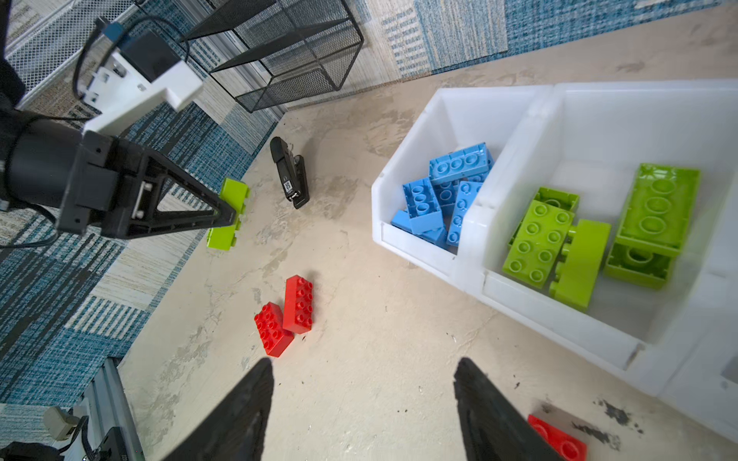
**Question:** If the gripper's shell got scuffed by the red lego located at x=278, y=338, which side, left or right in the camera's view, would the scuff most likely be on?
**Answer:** Left.

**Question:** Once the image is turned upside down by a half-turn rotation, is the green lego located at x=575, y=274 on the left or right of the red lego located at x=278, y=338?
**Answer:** Left.

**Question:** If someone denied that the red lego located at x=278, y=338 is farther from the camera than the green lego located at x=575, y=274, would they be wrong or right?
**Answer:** Wrong.

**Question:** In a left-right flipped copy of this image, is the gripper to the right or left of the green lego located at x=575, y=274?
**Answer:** Right.

